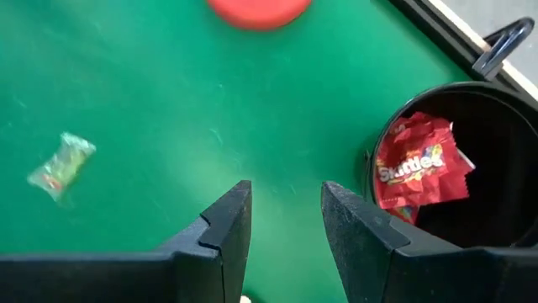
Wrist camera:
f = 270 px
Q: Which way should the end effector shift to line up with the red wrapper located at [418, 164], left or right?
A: Right
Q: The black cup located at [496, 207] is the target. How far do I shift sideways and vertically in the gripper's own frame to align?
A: 20 centimetres right / 8 centimetres down
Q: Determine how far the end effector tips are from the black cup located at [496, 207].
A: 24 centimetres
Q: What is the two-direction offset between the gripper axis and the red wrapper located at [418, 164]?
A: 13 centimetres right / 4 centimetres down
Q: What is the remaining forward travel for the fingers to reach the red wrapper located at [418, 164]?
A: 13 centimetres
